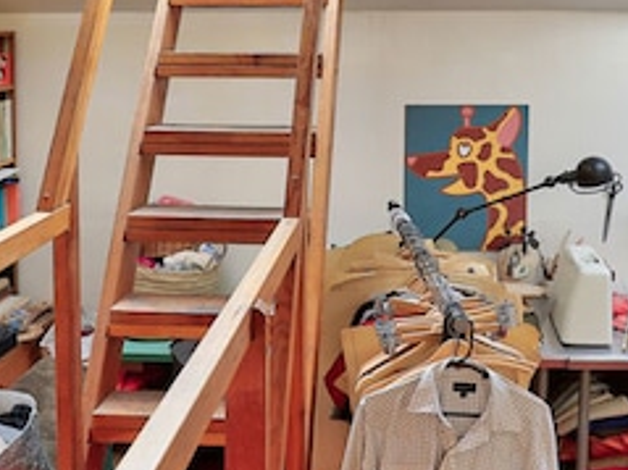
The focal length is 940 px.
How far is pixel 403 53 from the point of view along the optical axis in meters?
4.09

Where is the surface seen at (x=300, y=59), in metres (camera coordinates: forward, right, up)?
(2.30, -0.03, 0.43)

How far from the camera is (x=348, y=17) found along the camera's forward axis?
4.10 meters

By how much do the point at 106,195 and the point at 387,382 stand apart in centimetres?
243

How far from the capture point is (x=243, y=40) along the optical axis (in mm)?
4153

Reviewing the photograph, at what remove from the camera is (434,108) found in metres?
4.10

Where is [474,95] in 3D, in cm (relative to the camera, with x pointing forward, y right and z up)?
(408, 71, 62)

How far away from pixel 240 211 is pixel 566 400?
5.23ft

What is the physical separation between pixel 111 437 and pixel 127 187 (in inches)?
24.3

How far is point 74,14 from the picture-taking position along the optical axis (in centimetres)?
426

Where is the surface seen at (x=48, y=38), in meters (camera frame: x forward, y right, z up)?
(4.33, -1.18, 0.89)

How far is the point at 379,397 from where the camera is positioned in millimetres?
2105

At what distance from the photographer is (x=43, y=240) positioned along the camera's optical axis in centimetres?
198

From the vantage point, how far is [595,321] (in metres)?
3.28

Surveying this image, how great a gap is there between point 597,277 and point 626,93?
114 cm

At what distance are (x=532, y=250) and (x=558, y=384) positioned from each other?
642 millimetres

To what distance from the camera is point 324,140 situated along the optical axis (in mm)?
2582

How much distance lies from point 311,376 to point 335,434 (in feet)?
3.89
